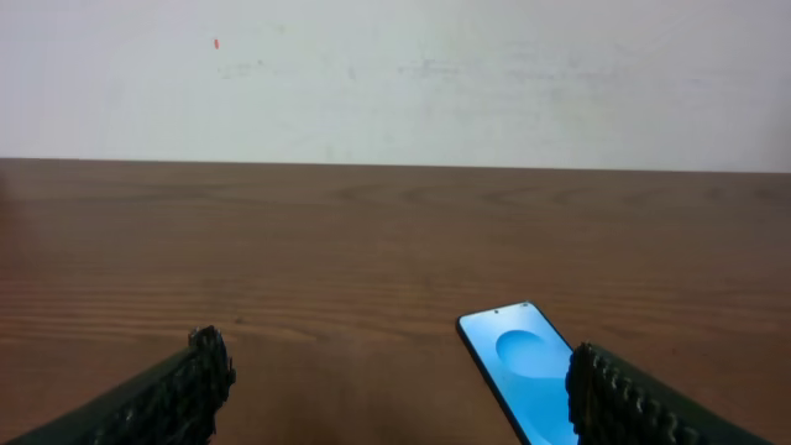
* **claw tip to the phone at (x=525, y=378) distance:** 226 mm
